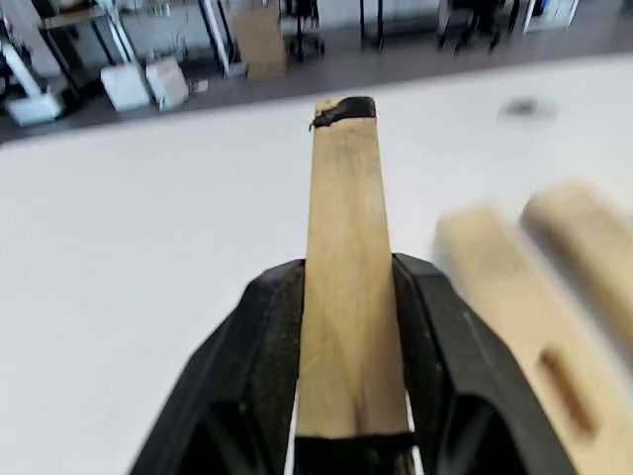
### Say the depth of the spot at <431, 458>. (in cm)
6.0 cm

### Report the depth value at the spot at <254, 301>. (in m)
0.068 m

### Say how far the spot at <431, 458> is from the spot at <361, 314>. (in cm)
3.6 cm

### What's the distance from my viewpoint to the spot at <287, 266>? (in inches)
3.4 in

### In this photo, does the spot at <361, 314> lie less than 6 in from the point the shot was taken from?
yes

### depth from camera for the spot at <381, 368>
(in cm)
7.7 cm

